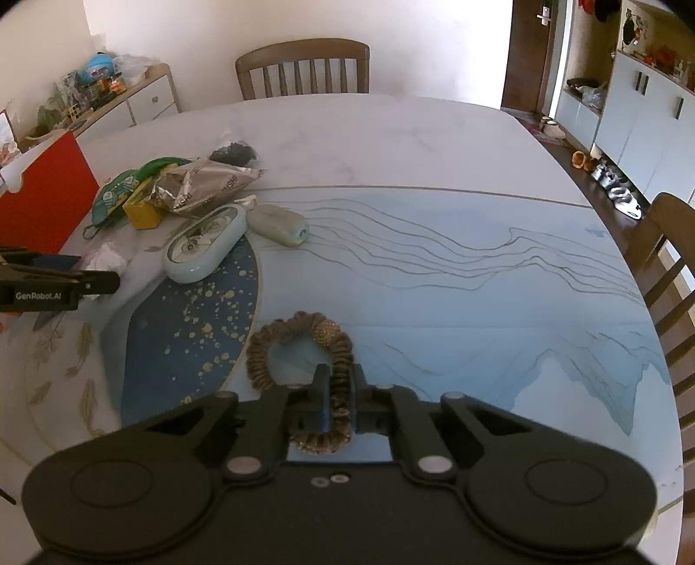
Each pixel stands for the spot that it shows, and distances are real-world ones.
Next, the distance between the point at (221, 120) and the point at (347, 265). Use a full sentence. Taking depth into account, the point at (221, 120) and the point at (347, 265) are 373 millimetres apart.
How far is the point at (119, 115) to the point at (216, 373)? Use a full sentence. The real-world distance between the point at (119, 115) and the point at (216, 373) is approximately 997 millimetres.
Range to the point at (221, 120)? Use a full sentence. From the lens, the point at (221, 120) is about 420 millimetres away.
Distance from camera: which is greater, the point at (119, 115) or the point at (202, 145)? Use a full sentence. Looking at the point at (119, 115) and the point at (202, 145), the one further back is the point at (119, 115).
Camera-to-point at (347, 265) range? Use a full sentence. From the lens, the point at (347, 265) is about 218 millimetres away.
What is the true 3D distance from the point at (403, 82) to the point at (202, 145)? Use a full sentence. The segment joining the point at (403, 82) and the point at (202, 145) has a length of 913 millimetres.
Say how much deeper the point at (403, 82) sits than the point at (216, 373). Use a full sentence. Taking the point at (216, 373) as the reference, the point at (403, 82) is farther away by 786 millimetres.
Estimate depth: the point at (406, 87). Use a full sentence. Along the camera's viewing axis, the point at (406, 87) is 973 millimetres out.
